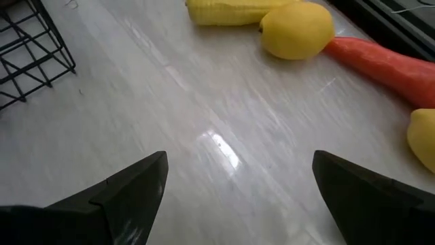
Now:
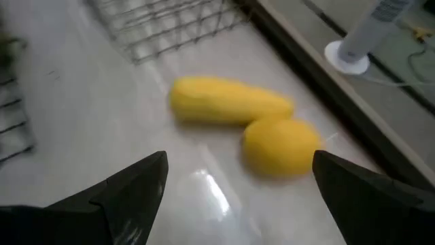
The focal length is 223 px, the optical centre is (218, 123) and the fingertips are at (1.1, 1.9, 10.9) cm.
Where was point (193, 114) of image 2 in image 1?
[209, 20]
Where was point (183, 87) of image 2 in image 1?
out of view
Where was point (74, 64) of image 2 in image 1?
out of view
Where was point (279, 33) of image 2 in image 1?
out of view
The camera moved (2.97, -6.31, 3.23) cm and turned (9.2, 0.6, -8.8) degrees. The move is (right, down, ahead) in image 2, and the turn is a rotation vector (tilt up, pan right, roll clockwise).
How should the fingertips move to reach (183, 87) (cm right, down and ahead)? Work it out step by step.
In image 1: out of view, so can't triangulate
Depth: about 20.5 cm
Right of the camera = (x - centre x) * depth / focal length = (183 - 218) * 20.5 / 223 = -3.2 cm
Down from the camera = (y - centre y) * depth / focal length = (87 - 123) * 20.5 / 223 = -3.3 cm
From the fingertips = (right, down, depth) - fingertips = (-3.2, -3.3, 20.5) - (1.1, 1.9, 10.9) = (-4.3, -5.2, 9.6) cm
Is that point where the fingertips would close? no
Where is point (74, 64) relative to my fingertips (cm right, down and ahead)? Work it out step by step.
In image 1: out of view, so can't triangulate
Depth: about 25.4 cm
Right of the camera: about -16.7 cm
Down from the camera: about -6.8 cm
From the fingertips = (right, down, depth) - fingertips = (-16.7, -6.8, 25.4) - (1.1, 1.9, 10.9) = (-17.8, -8.7, 14.5) cm
Is that point where the fingertips would close? no
